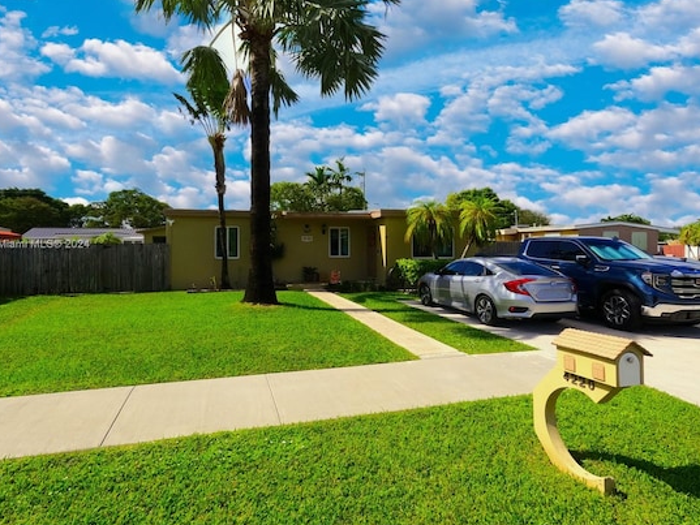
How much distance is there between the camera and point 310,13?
9.74 meters

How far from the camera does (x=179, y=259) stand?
16.0 meters

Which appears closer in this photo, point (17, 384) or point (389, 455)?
point (389, 455)

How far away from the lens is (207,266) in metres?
16.4

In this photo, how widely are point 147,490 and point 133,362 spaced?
3455 mm

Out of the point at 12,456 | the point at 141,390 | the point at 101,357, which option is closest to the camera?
the point at 12,456

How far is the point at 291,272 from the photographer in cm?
1742

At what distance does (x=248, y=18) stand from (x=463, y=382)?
9871 mm

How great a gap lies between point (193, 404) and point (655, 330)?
8789mm

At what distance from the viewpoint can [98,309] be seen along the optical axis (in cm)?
1080

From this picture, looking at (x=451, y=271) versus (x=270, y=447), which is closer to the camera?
(x=270, y=447)

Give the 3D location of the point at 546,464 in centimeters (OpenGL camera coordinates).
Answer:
(145, -149, -326)

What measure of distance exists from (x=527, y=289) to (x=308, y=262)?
415 inches

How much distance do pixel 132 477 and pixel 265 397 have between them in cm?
177

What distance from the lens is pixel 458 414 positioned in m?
4.22

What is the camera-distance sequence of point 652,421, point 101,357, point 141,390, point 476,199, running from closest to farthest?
point 652,421 → point 141,390 → point 101,357 → point 476,199

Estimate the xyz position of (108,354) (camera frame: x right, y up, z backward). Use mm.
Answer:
(-3569, -1365, -6302)

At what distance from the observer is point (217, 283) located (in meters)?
16.4

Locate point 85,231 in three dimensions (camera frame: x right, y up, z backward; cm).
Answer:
(-2466, 293, -3916)

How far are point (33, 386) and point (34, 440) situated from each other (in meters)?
1.68

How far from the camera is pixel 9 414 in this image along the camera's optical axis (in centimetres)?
421

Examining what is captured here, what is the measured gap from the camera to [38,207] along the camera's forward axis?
4570 cm

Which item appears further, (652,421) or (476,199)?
(476,199)
